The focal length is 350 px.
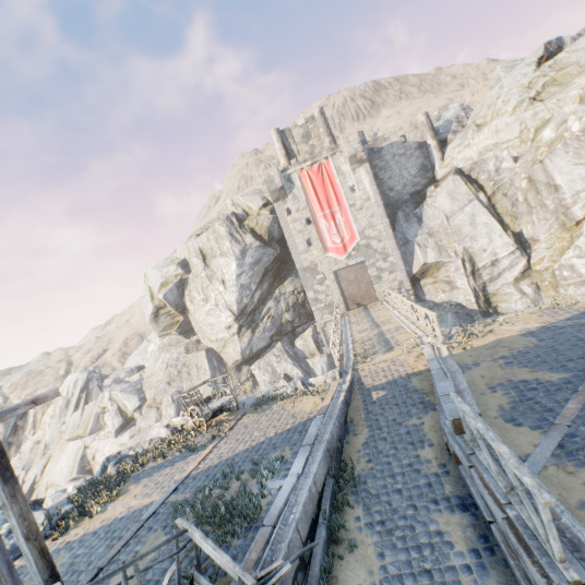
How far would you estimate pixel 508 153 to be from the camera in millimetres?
29533

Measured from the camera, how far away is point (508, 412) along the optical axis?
26.3 feet

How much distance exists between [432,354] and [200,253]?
2889 cm

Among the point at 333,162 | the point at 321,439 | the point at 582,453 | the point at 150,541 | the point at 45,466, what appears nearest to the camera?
the point at 582,453

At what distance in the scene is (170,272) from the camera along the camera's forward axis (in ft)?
126

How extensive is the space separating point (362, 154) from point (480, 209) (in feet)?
34.8

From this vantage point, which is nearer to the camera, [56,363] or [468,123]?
[468,123]

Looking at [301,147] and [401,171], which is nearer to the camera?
[401,171]

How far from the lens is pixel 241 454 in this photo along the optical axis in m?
10.5

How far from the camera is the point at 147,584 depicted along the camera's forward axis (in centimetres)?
620

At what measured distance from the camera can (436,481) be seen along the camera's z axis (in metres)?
8.19

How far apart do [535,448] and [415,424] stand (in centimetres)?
404

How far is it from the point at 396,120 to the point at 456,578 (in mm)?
80379

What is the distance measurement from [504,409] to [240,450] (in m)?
7.43

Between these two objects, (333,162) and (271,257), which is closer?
(333,162)

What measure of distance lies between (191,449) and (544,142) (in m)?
30.7

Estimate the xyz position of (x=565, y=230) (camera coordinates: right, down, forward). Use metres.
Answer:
(18.08, -3.99, 24.58)

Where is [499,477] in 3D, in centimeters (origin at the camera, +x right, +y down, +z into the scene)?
(338, 306, 576)

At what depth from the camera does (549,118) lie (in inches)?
1043

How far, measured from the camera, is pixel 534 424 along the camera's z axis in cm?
728

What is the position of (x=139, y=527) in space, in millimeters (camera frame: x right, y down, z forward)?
(-3838, 5879, 8167)

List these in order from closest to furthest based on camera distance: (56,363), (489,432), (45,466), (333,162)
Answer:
(489,432), (333,162), (45,466), (56,363)

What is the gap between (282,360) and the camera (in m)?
32.8
